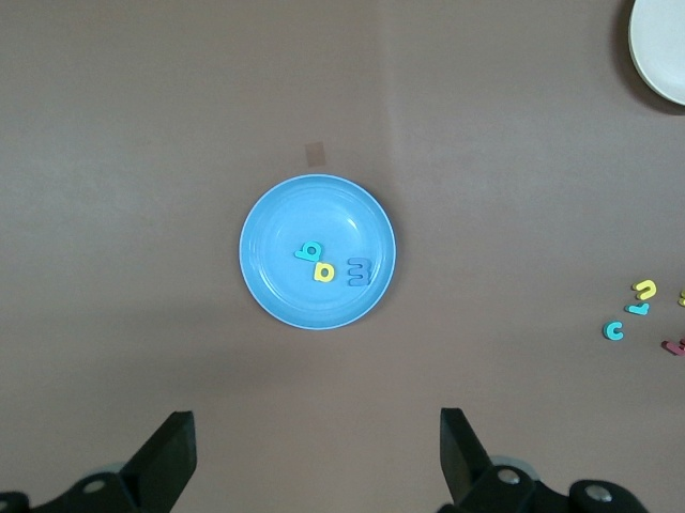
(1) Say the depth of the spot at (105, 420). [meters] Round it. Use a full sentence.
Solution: Measured from the camera, the spot at (105, 420) is 0.57 meters away.
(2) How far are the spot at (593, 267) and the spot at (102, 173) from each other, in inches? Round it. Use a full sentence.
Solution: The estimated distance from the spot at (102, 173) to the spot at (593, 267) is 26 inches.
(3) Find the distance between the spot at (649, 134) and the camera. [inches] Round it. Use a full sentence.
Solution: The depth of the spot at (649, 134) is 21 inches.
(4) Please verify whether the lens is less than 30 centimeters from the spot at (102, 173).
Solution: no
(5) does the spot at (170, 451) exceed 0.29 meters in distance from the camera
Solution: no
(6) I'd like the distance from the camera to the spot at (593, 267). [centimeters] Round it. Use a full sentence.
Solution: Relative to the camera, the spot at (593, 267) sits at a depth of 55 centimeters.
